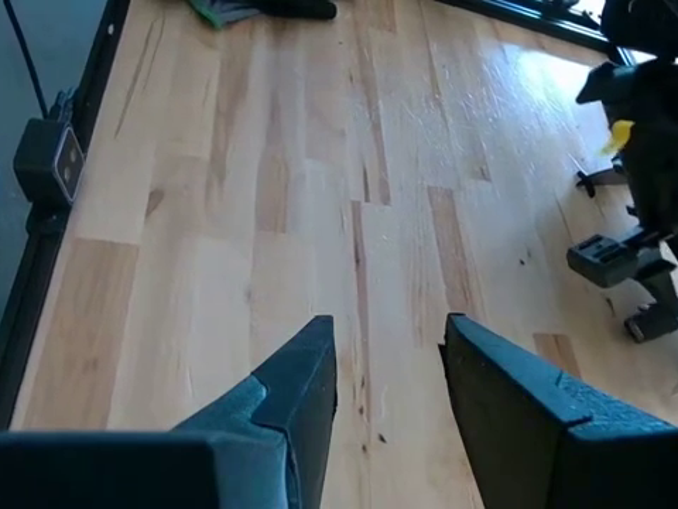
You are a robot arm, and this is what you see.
depth of the spot at [355, 190]: 45.2 centimetres
distance from camera to the spot at [596, 260]: 36.1 centimetres
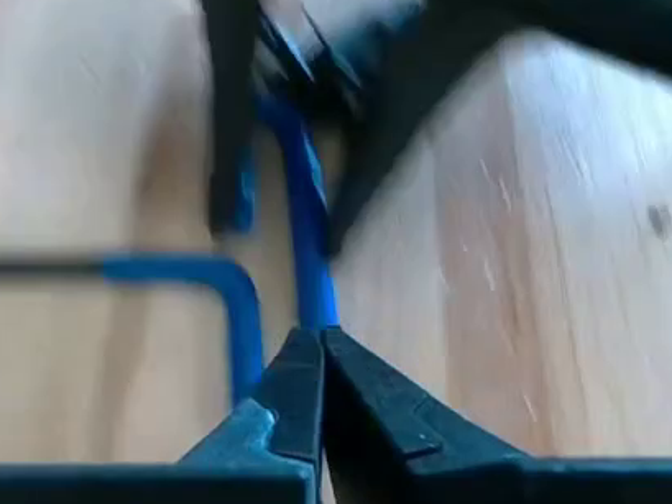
depth of the spot at [671, 155]: 20.2 centimetres
distance from camera to the spot at [150, 371]: 12.4 centimetres
